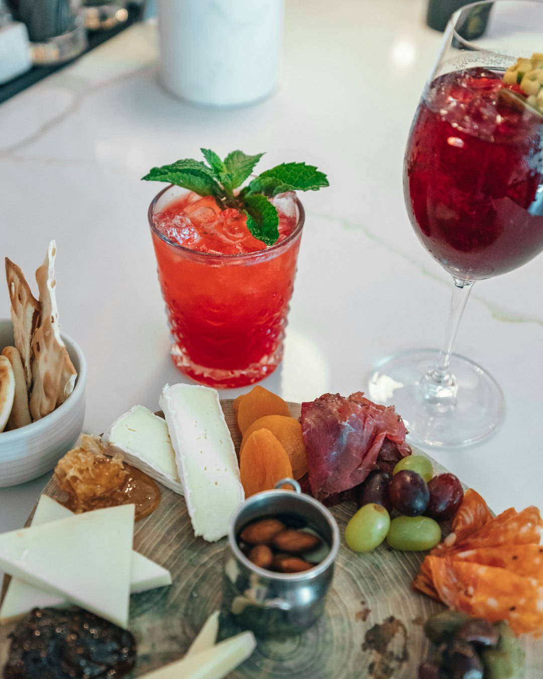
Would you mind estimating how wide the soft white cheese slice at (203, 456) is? 1.1 inches
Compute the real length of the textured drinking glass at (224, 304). 4.4 inches
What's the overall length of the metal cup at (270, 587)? 2.6 inches
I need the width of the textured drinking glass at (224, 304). 2.8 inches
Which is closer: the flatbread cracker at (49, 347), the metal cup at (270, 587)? the metal cup
